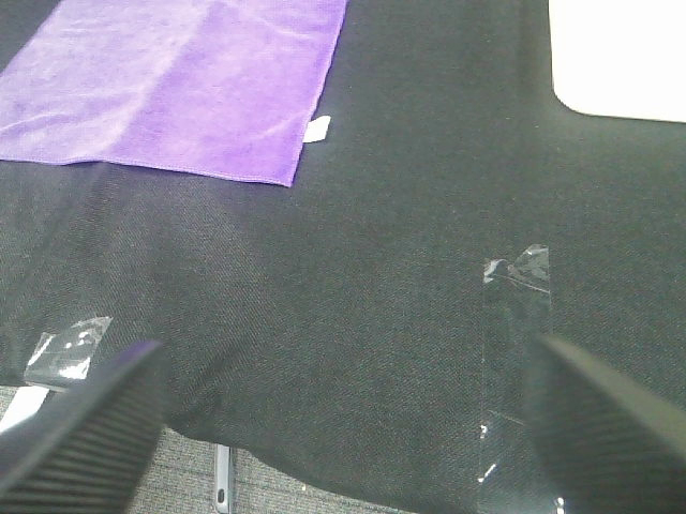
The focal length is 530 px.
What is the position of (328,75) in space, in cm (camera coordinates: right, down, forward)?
(-1.4, -15.2, 50.2)

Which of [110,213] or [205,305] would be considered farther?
[110,213]

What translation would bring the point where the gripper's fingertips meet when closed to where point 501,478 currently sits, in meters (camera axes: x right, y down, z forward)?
(0.088, 0.103, 0.182)

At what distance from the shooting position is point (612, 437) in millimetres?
91

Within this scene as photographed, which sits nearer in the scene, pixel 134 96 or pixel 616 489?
pixel 616 489

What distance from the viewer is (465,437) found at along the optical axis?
1.035 feet

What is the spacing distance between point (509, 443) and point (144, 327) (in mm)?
244

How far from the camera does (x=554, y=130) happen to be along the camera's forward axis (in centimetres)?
45.0

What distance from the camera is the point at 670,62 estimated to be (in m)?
0.487

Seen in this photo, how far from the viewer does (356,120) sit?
0.467m

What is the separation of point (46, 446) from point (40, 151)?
454mm

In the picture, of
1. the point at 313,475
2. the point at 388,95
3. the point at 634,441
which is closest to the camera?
the point at 634,441

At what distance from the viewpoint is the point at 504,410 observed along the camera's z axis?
0.323 metres

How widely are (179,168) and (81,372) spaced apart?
0.575 feet

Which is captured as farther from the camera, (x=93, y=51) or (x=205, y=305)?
(x=93, y=51)

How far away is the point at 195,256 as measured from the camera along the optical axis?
1.295 ft

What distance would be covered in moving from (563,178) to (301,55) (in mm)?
267

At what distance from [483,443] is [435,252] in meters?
0.133

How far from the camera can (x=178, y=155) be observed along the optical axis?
0.453 meters

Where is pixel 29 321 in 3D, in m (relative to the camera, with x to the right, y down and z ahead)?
(-0.214, 0.057, 0.370)

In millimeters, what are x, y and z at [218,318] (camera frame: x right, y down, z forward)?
(-85, 55, 365)

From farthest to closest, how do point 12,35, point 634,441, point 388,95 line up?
point 12,35
point 388,95
point 634,441

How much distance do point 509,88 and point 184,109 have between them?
291 millimetres

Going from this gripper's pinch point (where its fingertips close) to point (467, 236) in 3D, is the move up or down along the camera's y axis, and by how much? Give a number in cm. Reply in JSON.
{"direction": "up", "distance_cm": 3.3}

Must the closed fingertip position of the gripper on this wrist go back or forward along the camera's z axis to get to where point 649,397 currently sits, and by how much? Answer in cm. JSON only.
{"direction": "back", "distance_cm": 3.1}

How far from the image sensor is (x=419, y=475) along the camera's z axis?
12.03 inches

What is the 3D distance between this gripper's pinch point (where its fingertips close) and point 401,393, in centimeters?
22.4
